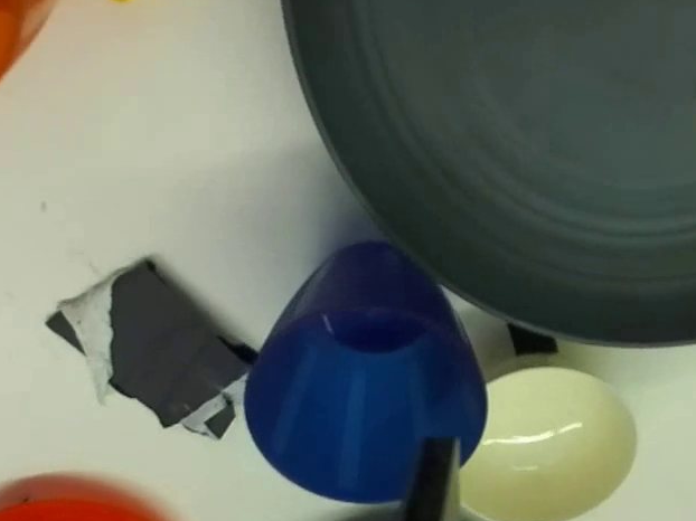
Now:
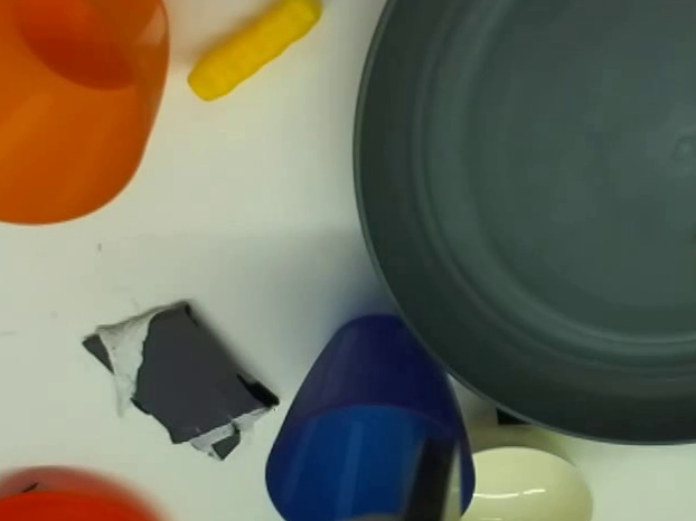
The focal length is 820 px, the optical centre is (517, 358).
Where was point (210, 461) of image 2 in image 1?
[207, 442]
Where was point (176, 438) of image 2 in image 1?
[165, 421]
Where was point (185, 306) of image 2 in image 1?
[147, 263]
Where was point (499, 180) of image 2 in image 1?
[466, 52]
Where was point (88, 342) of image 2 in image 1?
[52, 322]
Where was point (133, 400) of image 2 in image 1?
[112, 383]
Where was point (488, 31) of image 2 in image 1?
out of view
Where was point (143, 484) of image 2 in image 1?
[142, 482]
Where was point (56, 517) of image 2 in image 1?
out of view
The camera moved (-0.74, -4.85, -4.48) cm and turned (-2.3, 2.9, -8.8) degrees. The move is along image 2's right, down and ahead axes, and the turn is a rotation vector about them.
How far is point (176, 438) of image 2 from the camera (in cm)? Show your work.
Same point in image 1: (165, 421)
Lens distortion: small
Without the rotation = (165, 421) rotated by (2.3, -2.9, 8.8) degrees = (112, 330)
Disparity in y = 330 − 438 = -108 px
Pixels from centre = 330 − 358 = -28 px
Depth = (focal length × move down − pixels from centre × move ahead) ÷ disparity = (820 × (-4.85) − (-28) × (-4.48)) ÷ (-108) = (-3977 − 125.44) ÷ (-108) = -4102.44 ÷ (-108) = 38.0 cm
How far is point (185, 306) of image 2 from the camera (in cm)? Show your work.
Same point in image 1: (147, 263)
Lens distortion: small
Without the rotation = (147, 263) rotated by (2.3, -2.9, 8.8) degrees = (115, 166)
Disparity in y = 166 − 306 = -140 px
Pixels from centre = 166 − 358 = -192 px
Depth = (focal length × move down − pixels from centre × move ahead) ÷ disparity = (820 × (-4.85) − (-192) × (-4.48)) ÷ (-140) = (-3977 − 860.16) ÷ (-140) = -4837.16 ÷ (-140) = 34.6 cm
